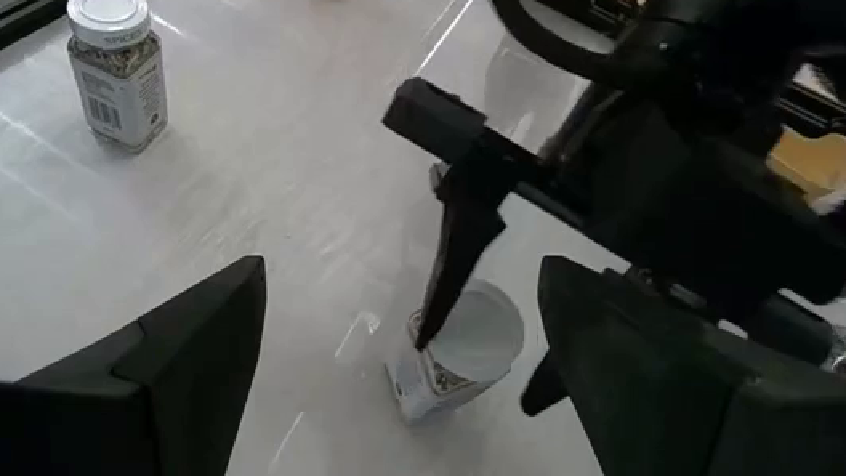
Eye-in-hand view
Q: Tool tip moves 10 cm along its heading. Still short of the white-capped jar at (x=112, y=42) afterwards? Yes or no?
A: Yes
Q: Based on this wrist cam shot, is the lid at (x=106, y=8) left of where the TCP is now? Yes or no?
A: Yes
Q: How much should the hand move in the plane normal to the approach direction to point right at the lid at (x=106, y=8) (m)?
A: 0.160 m to the left; 0.053 m up
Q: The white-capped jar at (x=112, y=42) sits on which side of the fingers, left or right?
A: Left
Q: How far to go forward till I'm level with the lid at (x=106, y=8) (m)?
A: 0.223 m
